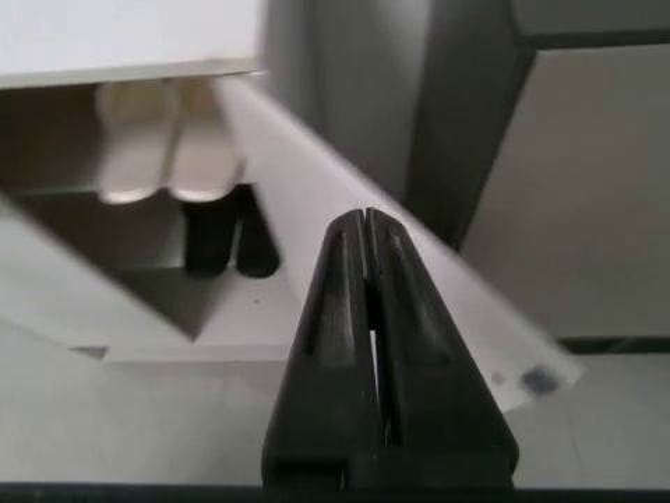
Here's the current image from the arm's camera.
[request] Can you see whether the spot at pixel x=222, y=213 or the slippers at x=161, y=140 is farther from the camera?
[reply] the spot at pixel x=222, y=213
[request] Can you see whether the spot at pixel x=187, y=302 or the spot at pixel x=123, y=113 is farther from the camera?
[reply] the spot at pixel x=187, y=302
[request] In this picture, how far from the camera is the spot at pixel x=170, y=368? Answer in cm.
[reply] about 103.4 cm
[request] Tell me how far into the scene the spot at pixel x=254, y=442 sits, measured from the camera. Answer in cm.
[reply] about 96.8 cm
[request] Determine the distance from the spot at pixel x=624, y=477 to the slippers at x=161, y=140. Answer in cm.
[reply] about 103.1 cm
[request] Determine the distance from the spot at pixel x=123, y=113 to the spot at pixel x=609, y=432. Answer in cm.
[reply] about 104.5 cm
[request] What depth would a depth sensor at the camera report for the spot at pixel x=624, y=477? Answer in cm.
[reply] about 89.9 cm
